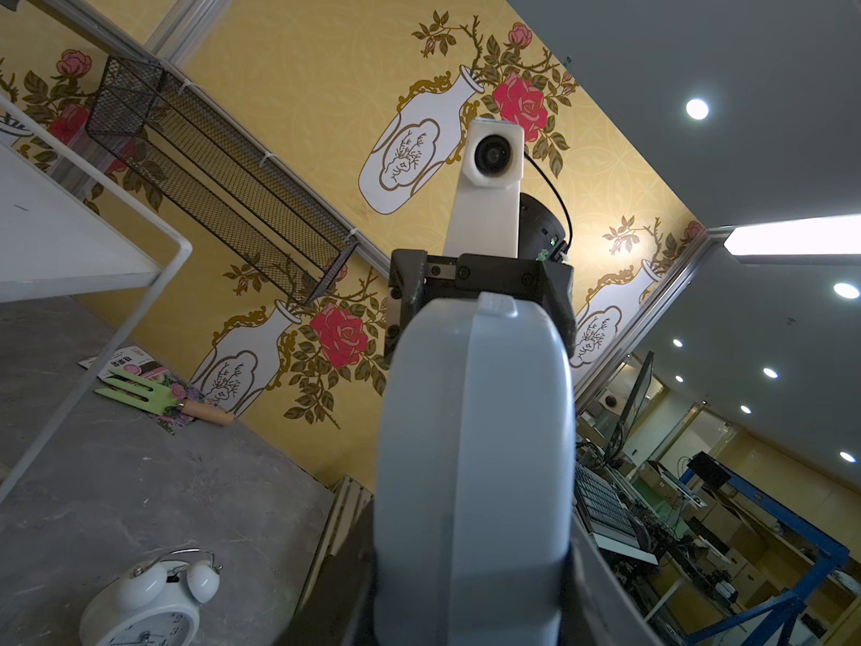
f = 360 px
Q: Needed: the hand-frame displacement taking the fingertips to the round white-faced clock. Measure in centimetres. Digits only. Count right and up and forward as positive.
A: (-26.8, -26.4, 10.5)
